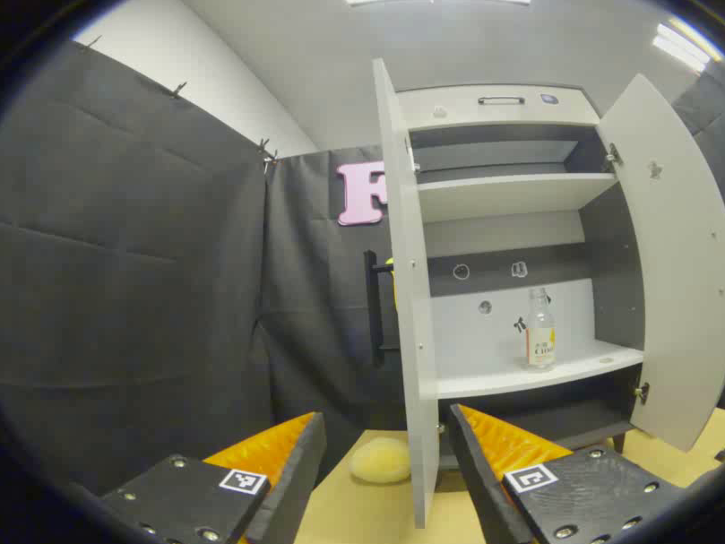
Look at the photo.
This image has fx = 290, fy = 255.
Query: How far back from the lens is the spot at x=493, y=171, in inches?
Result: 30.3 inches.
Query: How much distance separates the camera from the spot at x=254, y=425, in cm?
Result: Estimated at 85.0 centimeters.
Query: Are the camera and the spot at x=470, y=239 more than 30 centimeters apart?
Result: yes
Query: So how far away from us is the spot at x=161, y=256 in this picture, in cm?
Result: 70.9 centimeters, roughly.
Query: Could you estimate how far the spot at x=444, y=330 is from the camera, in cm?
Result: About 78.3 centimeters from the camera.
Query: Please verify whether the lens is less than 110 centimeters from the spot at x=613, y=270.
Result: yes
